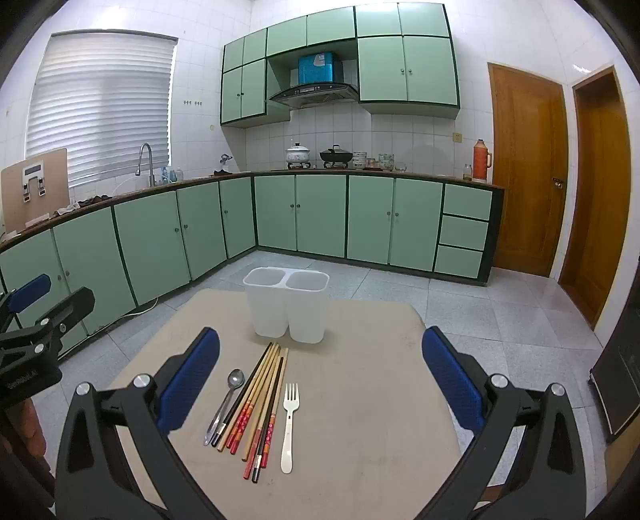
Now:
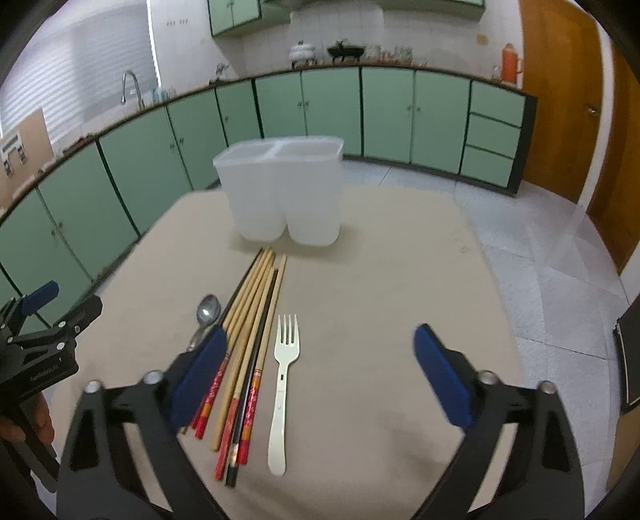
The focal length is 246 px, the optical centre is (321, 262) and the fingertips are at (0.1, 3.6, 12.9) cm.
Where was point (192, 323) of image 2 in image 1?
[225, 386]
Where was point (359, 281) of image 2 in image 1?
[337, 366]
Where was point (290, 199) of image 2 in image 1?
[293, 313]
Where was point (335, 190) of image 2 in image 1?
[323, 309]
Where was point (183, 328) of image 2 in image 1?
[217, 388]
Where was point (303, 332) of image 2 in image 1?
[301, 395]
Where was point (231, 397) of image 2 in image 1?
[256, 428]
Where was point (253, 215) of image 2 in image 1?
[267, 320]
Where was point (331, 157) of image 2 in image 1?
[322, 290]
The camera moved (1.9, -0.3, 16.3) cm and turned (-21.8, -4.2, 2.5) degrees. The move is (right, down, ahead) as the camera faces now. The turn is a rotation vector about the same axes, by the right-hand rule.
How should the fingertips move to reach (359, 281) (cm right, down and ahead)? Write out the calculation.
Match in image 1: (337, 366)
Lens distortion: too large to triangulate
Estimated depth ≈ 26.9 cm
Right of the camera = (x − centre x) × depth / focal length = (359 − 321) × 26.9 / 246 = 4.2 cm
Down from the camera = (y − centre y) × depth / focal length = (281 − 262) × 26.9 / 246 = 2.1 cm
From the fingertips = (right, down, depth) − fingertips = (4.2, 2.1, 26.9) − (0.1, 3.6, 12.9) = (4.1, -1.5, 14.0) cm
Between the fingers? no
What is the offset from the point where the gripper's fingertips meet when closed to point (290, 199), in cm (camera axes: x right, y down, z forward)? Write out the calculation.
Match in image 1: (293, 313)
Lens distortion: small
Corrected for the turn = (293, 313) rotated by (21.8, 4.2, -2.5) degrees = (312, 219)
Disparity in x = 312 − 290 = 22 px
Pixels from centre = 312 − 321 = -9 px
Depth = (focal length × move right − pixels from centre × move ahead) / disparity = (246 × 1.9 − (-9) × 16.3) / 22 = (467.4 − (-146.7)) / 22 = 614.1 / 22 = 27.9 cm
Right of the camera ≈ -3.6 cm
Down from the camera ≈ -7.3 cm
From the fingertips = (right, down, depth) − fingertips = (-3.6, -7.3, 27.9) − (0.1, 3.6, 12.9) = (-3.7, -10.9, 15.0) cm
Between the fingers? no
